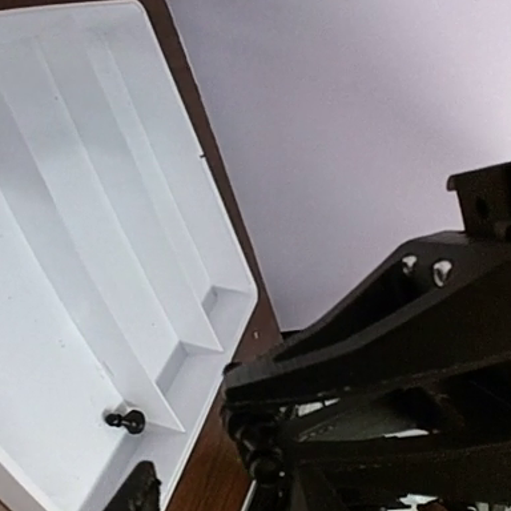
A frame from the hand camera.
Which way and how far, horizontally and vertically, to line the fingers up with the white tray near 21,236? Roughly is fine. Use a full sentence.
Relative to where the gripper currently aims, the white tray lies 109 millimeters left and 2 millimeters up.
Camera-to-white tray range? Roughly is fine. Use a full sentence.
The depth of the white tray is 222 millimeters.
what's the forward distance to the small black pawn near 132,422 from the fingertips along the gripper's pointing direction
Roughly is fine. Use a full sentence.
In the pointing direction, the distance still to close between the jaws and the small black pawn near 132,422 is 126 millimeters.
By how much, and which way, is the small black pawn near 132,422 off to the side of the gripper? Roughly is fine. Use a full sentence.
The TCP must translate sideways to align with the small black pawn near 132,422, by 57 millimeters left.
